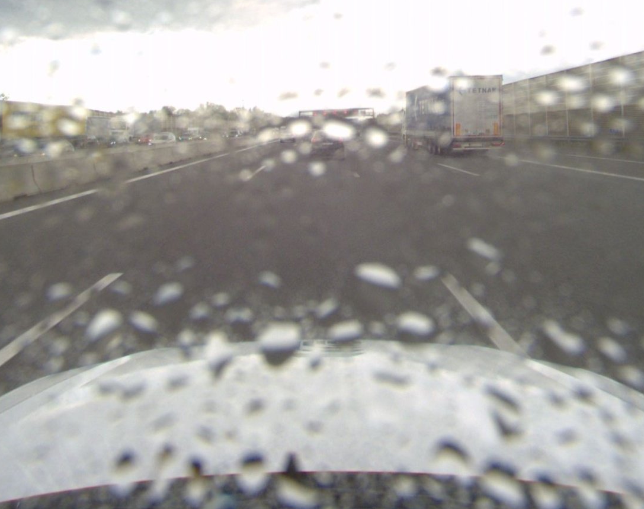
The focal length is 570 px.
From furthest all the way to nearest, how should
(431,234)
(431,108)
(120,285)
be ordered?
(431,108)
(431,234)
(120,285)

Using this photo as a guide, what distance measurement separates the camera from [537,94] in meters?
48.8

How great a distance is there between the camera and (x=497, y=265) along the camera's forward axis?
6.46 metres

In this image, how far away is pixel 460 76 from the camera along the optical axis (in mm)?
26109

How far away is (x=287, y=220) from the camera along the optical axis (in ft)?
31.6

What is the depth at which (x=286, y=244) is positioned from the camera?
770 centimetres

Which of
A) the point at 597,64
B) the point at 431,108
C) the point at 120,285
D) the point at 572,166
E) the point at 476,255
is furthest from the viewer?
the point at 597,64

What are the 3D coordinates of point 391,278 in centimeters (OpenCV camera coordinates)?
(69, 20, 599)

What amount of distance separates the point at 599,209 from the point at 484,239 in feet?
11.5

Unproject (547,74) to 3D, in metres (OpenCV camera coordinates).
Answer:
(18.59, -14.52, 45.94)

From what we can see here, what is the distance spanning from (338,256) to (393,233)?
1.69 m

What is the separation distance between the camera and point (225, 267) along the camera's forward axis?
650 cm

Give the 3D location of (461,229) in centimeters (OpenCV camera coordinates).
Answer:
(202, -39, 859)

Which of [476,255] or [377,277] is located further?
[476,255]

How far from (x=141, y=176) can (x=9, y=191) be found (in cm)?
696

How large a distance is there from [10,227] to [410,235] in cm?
654

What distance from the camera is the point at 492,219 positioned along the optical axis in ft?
30.8

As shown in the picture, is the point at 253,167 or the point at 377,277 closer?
the point at 377,277

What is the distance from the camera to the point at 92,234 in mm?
8754

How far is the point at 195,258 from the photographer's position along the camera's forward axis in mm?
7026

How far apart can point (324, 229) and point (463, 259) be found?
2.61 metres

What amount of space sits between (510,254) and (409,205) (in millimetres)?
4339
